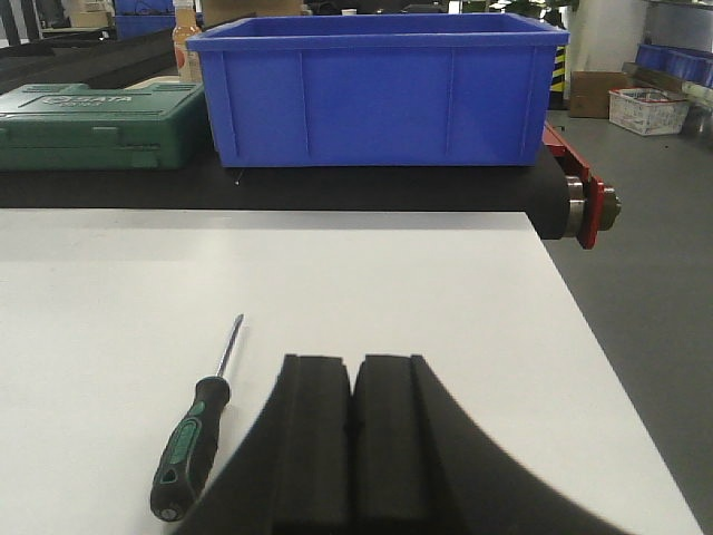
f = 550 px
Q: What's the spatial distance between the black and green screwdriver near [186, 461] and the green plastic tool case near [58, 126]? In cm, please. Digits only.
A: 60.9
